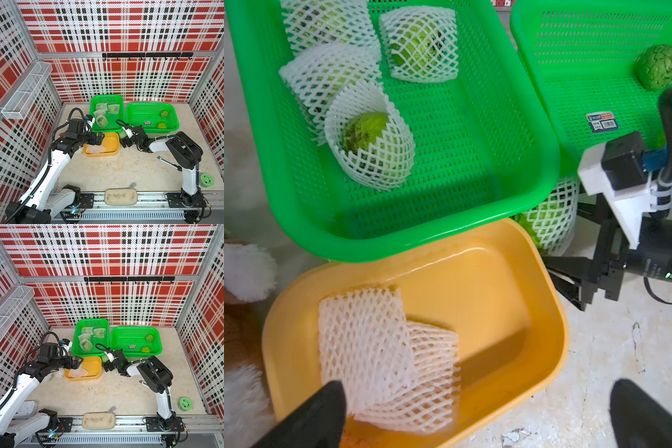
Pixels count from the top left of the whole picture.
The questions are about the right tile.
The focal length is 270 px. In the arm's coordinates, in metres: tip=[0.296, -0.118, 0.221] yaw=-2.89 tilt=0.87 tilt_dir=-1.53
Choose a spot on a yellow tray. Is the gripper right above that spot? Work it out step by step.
Yellow tray: at (560, 320)
Where the gripper would land: (434, 372)
Offset right in the image ≈ 0.118 m
Offset up in the image ≈ 0.042 m
Image right, in the arm's axes = (cos(yaw), sin(yaw)) = (cos(-2.89), sin(-2.89)) = (-0.969, -0.249)
Image up, in the arm's axes = (-sin(yaw), cos(yaw)) = (0.249, -0.969)
Move = offset right × image right + offset up × image up = 0.118 × (-0.969, -0.249) + 0.042 × (0.249, -0.969) = (-0.104, -0.070) m
Target = tip + move = (0.296, -0.118) + (-0.104, -0.070) = (0.192, -0.188) m
Length of the move = √((-0.104)² + (-0.070)²) = 0.125 m
Lined up (within 0.02 m)? 0.125 ≥ 0.02, so no
